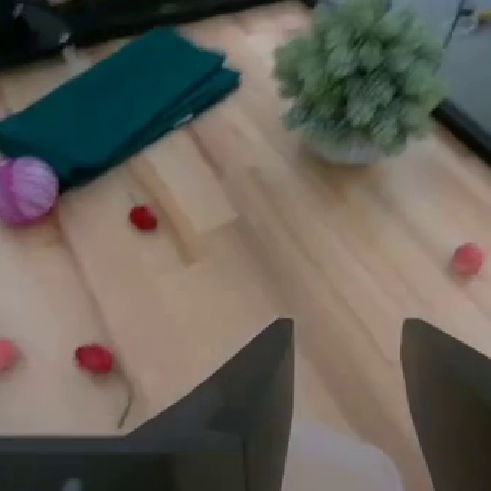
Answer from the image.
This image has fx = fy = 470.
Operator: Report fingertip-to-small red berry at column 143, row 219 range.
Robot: It's 32.5 cm.
